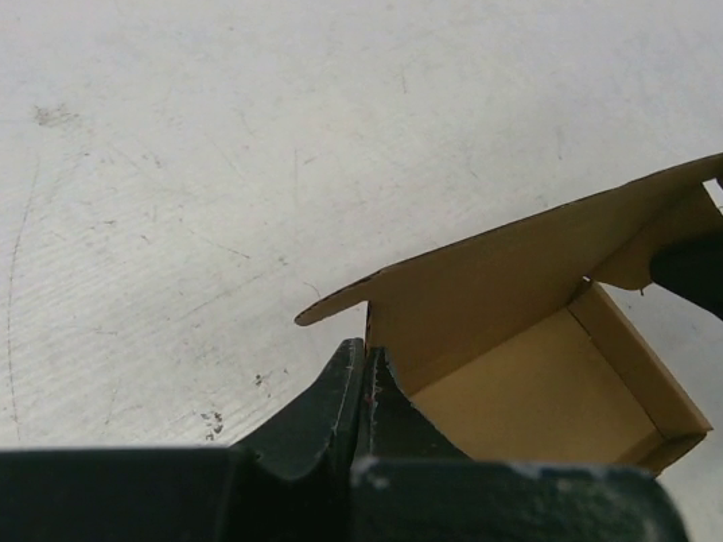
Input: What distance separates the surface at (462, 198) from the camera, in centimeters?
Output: About 28.6 centimeters.
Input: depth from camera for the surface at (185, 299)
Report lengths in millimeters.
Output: About 240 millimeters.
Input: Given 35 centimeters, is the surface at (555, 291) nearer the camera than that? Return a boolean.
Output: True
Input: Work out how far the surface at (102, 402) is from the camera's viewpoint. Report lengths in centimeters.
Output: About 21.7 centimeters.
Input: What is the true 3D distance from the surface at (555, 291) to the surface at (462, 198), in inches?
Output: About 3.2 inches.
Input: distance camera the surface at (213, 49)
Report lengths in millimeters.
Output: About 301 millimeters.
